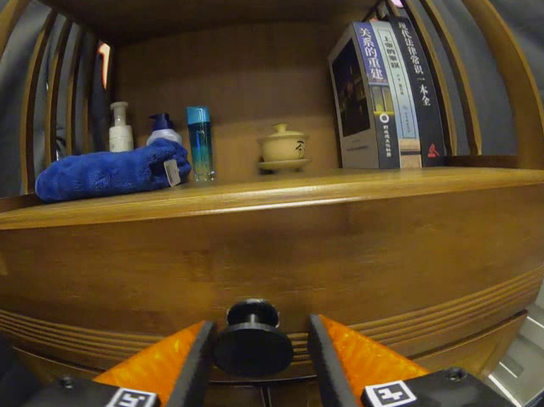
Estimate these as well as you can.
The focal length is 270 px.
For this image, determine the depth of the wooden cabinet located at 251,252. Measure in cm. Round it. 15 cm
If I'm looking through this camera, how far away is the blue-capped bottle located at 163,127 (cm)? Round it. 48 cm
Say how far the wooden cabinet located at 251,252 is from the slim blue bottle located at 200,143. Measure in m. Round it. 0.39 m
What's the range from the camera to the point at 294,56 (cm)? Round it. 52 cm
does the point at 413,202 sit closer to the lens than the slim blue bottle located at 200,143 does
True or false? True
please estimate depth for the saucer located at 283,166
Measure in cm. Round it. 48 cm
